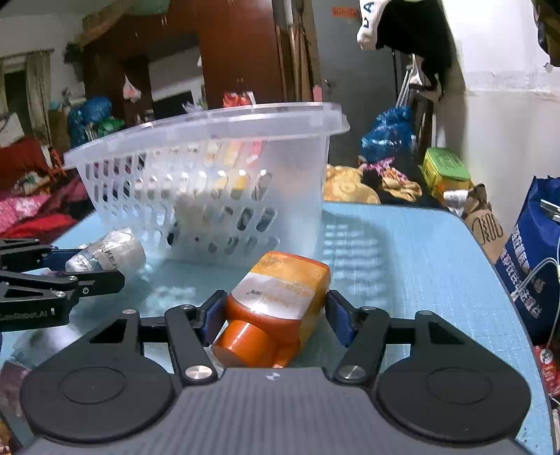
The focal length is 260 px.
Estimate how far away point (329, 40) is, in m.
1.989
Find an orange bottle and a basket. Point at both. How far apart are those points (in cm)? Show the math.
Orange bottle: at (273, 310), depth ≈ 12.2 cm
Basket: at (224, 187), depth ≈ 19.0 cm
Gap across the image ≈ 8.0 cm
Depth gap = 19.0 - 12.2 = 6.8 cm
Straight-line distance = sqrt(gap across the image^2 + depth gap^2) = sqrt(8.0^2 + 6.8^2) = 10.5 cm
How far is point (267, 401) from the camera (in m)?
0.044
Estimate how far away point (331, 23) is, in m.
1.892
